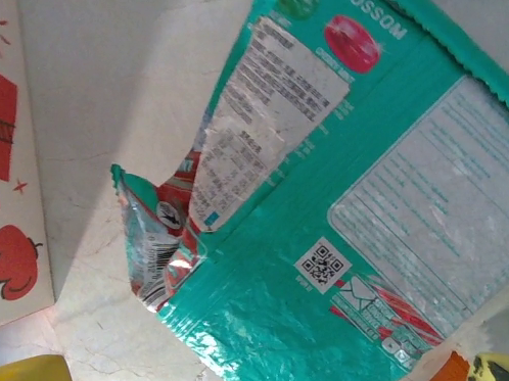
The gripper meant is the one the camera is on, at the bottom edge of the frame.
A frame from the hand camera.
the teal packet distance (gripper tips):
0.047 m
